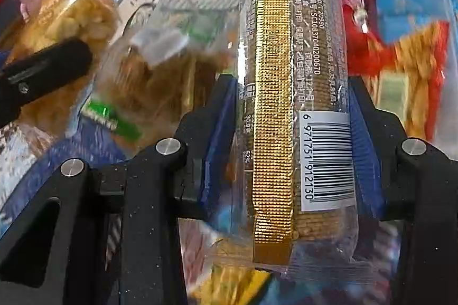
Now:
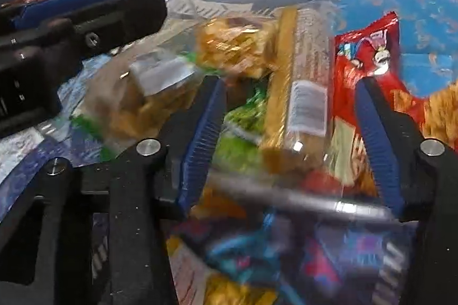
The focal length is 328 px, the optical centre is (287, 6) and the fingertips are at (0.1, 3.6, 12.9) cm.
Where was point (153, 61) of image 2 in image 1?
[153, 36]
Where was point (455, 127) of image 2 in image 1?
[427, 67]
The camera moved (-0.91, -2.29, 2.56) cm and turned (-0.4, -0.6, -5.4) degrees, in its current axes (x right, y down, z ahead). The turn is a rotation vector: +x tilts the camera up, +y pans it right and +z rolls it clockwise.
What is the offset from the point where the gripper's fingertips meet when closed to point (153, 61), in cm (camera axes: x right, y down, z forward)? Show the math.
Match in image 1: (153, 36)
Lens distortion: large, but it has little effect on this depth
With the camera's turn undone = (153, 36) rotated by (0.4, 0.6, 5.4) degrees = (155, 21)
Disparity in y = 21 - 61 = -40 px
Pixels from centre = 21 - 6 = 15 px
Depth = (focal length · move down - pixels from centre · move ahead) / disparity = (328 · (-2.29) - 15 · 2.56) / (-40) = (-751.12 - 38.4) / (-40) = -789.52 / (-40) = 19.7 cm
Right of the camera ≈ -8.6 cm
Down from the camera ≈ 3.5 cm
Offset = (right, down, depth) - fingertips = (-8.6, 3.5, 19.7) - (0.1, 3.6, 12.9) = (-8.7, -0.1, 6.8) cm
Between the fingers? no
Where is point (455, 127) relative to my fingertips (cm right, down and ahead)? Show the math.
Match in image 1: (427, 67)
Lens distortion: too large to triangulate
Depth ≈ 15.1 cm
Right of the camera ≈ 9.1 cm
Down from the camera ≈ 6.5 cm
Offset = (right, down, depth) - fingertips = (9.1, 6.5, 15.1) - (0.1, 3.6, 12.9) = (9.0, 2.9, 2.2) cm
Between the fingers? no
